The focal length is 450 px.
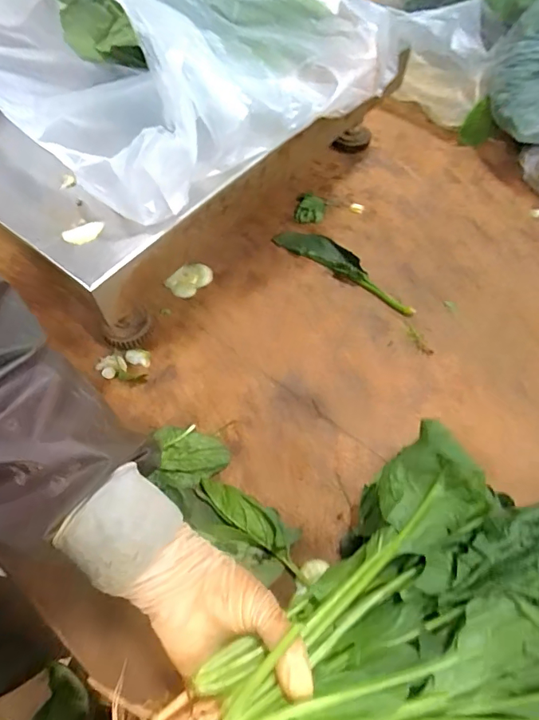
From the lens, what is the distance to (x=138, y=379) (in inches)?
17.58

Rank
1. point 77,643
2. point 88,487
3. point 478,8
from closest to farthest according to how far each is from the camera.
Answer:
point 88,487 < point 77,643 < point 478,8

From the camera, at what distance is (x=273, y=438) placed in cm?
42.3

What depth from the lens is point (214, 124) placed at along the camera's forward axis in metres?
0.336

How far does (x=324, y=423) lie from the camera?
0.431 m

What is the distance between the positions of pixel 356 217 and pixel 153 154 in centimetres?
30.5

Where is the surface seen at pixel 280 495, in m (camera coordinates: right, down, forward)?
(0.009, 0.118, 0.395)

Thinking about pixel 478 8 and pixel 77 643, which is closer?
pixel 77 643

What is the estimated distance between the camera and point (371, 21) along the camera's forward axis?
15.67 inches

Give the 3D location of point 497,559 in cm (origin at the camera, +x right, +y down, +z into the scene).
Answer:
(14.9, 12.9, 29.4)

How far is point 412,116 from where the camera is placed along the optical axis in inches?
26.60

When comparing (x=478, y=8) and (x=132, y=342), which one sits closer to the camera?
(x=132, y=342)

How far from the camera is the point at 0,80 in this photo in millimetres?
438

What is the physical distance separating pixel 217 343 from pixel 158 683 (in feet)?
0.958

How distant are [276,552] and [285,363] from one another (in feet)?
0.596

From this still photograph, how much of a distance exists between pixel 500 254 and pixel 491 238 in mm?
24

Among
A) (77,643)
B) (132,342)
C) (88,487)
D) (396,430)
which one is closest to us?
(88,487)

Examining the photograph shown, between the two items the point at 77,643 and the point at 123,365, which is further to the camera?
the point at 123,365

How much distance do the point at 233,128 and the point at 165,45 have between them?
0.226ft

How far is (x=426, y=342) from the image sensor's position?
47.8cm

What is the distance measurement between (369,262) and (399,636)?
39.7 centimetres

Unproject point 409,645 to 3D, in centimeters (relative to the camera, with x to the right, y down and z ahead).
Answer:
(8.4, 17.2, 27.3)

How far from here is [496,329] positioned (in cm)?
49.1
